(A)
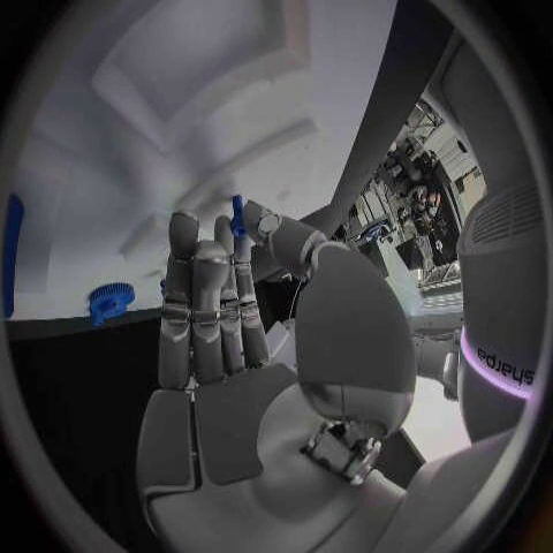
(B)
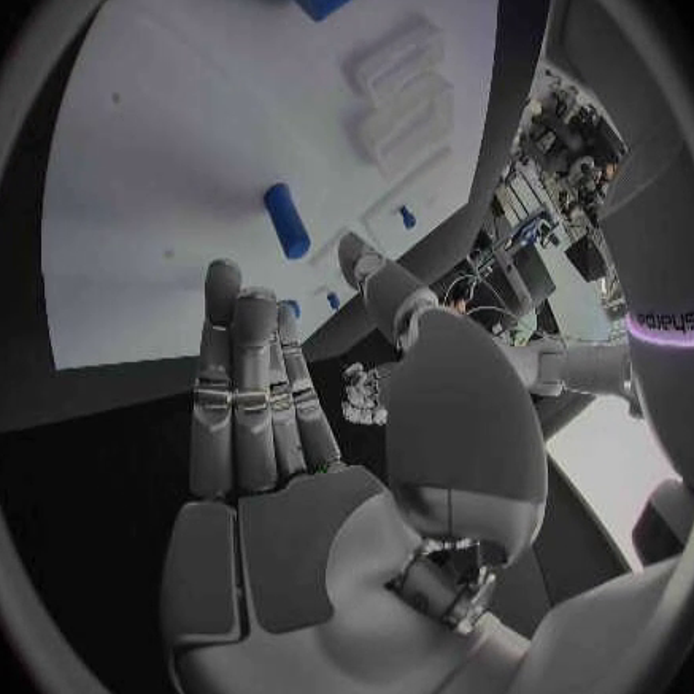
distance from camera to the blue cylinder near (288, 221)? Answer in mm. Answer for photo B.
That's 109 millimetres.
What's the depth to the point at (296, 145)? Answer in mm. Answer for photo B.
106 millimetres, roughly.
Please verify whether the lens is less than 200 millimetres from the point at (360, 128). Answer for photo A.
yes
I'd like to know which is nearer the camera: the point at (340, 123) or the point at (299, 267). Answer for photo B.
The point at (340, 123) is nearer the lens.
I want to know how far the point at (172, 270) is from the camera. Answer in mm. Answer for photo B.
I'd estimate 119 millimetres.
